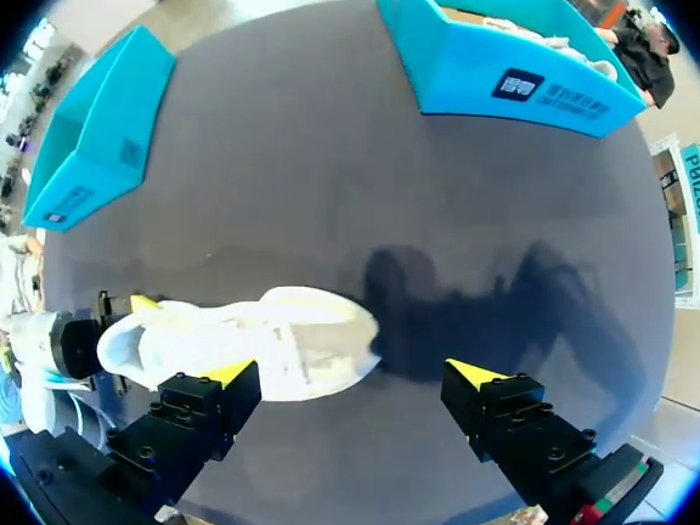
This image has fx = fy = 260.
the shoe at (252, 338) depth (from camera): 7 inches
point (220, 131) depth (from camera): 11 inches
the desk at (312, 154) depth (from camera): 10 inches
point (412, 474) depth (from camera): 9 inches
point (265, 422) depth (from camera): 10 inches
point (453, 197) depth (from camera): 10 inches
